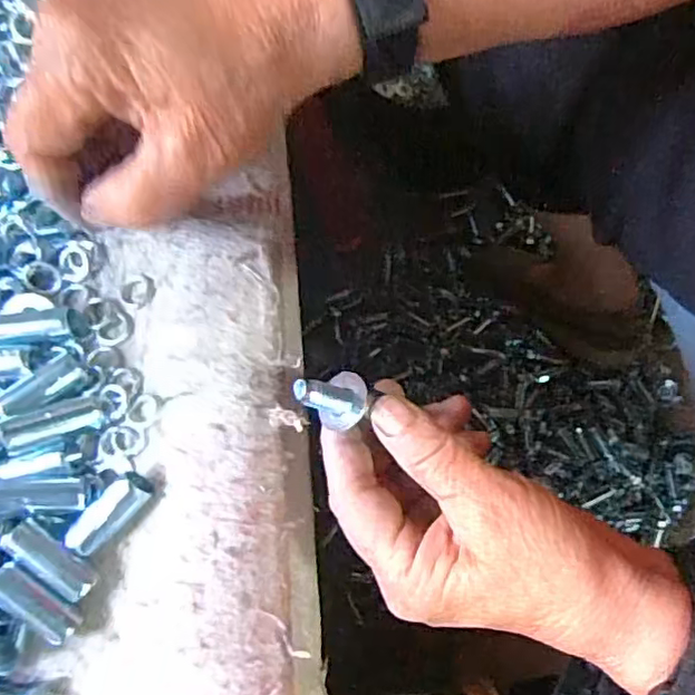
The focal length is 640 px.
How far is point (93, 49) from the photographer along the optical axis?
0.225 metres

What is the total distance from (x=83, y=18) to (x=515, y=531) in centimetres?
20.6

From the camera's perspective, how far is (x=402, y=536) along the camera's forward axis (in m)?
0.211

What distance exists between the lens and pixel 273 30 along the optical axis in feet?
0.752

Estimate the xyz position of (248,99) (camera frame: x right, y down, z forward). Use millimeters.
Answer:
(-29, -79, 233)

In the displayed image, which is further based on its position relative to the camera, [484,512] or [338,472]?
[338,472]

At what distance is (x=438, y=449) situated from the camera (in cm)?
21.2

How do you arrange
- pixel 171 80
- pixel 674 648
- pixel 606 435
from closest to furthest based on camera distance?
pixel 674 648 → pixel 171 80 → pixel 606 435

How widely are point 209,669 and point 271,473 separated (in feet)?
0.236

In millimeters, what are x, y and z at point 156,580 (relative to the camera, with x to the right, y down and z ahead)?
(-67, 87, 240)

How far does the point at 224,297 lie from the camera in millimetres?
276

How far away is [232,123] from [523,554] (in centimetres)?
17.3

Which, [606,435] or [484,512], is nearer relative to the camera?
[484,512]

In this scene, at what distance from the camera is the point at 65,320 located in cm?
28.6

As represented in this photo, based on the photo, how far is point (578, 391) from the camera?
2.088 ft

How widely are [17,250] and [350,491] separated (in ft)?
0.598

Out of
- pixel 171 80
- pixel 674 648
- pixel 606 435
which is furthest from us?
pixel 606 435

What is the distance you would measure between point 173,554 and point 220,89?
161 millimetres

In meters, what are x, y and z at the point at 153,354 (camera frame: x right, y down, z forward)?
(-0.074, 0.006, 0.276)

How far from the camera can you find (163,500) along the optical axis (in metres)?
0.251

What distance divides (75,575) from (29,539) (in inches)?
0.79

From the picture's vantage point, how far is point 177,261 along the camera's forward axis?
0.940 ft
